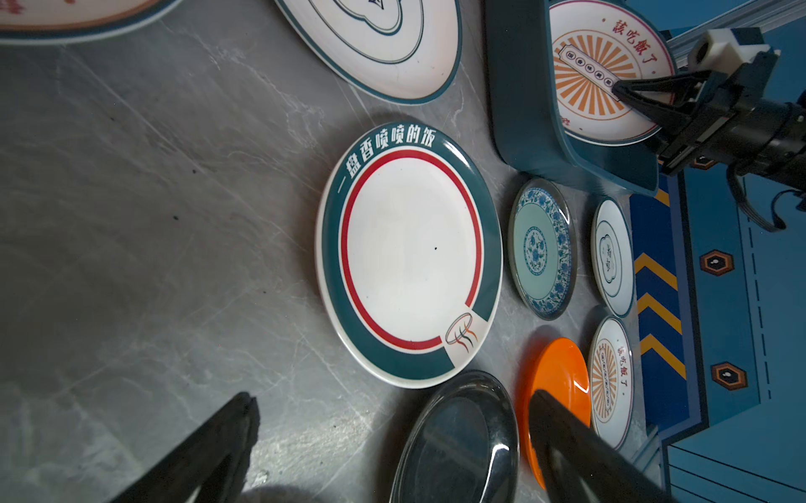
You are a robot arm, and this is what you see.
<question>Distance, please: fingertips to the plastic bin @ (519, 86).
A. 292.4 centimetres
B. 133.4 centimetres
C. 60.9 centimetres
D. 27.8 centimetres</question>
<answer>D</answer>
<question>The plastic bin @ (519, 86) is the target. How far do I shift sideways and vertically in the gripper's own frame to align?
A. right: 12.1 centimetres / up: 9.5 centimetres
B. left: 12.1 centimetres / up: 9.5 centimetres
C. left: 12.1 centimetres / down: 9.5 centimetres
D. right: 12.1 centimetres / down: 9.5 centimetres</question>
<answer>A</answer>
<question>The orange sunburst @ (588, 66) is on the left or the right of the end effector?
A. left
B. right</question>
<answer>B</answer>
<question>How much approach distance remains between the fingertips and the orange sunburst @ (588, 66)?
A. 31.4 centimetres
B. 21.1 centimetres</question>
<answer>A</answer>
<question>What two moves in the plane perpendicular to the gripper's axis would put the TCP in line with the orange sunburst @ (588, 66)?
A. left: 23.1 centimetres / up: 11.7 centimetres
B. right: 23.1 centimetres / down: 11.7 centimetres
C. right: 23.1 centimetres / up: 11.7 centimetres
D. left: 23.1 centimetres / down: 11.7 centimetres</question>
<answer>C</answer>
